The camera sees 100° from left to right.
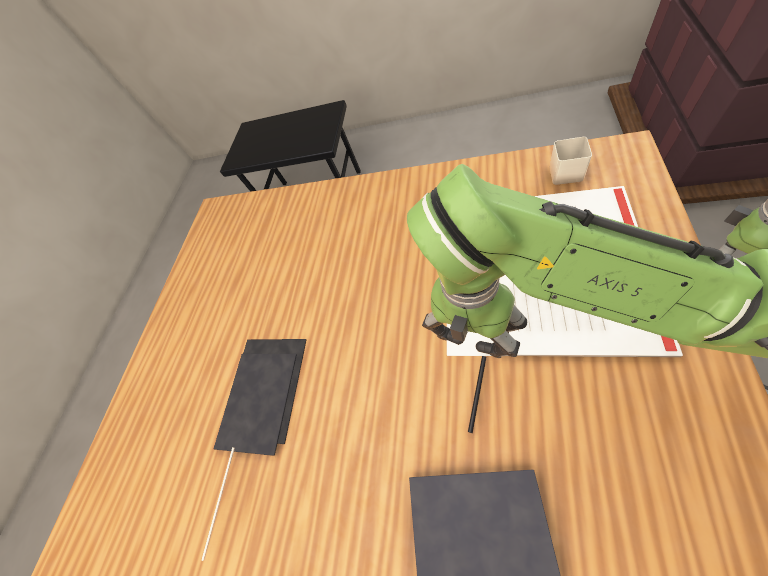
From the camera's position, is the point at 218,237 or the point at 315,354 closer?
the point at 315,354

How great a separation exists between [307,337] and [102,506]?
751mm

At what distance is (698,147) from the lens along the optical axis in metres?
1.528

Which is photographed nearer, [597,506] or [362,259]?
[597,506]

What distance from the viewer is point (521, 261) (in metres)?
0.246

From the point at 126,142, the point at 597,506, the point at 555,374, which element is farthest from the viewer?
the point at 126,142

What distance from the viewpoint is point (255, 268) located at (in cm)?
123.7

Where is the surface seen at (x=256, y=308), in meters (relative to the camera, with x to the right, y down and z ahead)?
(-0.447, 0.072, 1.142)

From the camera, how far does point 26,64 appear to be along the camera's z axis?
6.798 feet

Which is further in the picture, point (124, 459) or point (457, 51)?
point (457, 51)

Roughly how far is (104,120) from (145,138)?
1.055 feet

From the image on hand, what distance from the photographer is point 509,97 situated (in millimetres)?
2458

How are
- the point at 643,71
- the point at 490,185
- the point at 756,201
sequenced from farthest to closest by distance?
the point at 643,71 → the point at 756,201 → the point at 490,185

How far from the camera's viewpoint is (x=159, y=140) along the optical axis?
2935 millimetres

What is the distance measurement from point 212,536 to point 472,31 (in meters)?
2.812

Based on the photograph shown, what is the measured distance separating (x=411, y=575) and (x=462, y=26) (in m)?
2.717

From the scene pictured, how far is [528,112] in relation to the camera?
2335 millimetres

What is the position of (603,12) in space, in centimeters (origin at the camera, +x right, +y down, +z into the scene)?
(132.5, -166.2, 196.4)

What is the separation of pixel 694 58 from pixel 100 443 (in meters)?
2.855

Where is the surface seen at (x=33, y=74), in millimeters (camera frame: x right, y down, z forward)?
(-2265, -1379, 2103)

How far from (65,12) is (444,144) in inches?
108.13

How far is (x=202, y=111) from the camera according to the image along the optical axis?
278.8 cm

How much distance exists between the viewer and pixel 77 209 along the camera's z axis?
2.300m
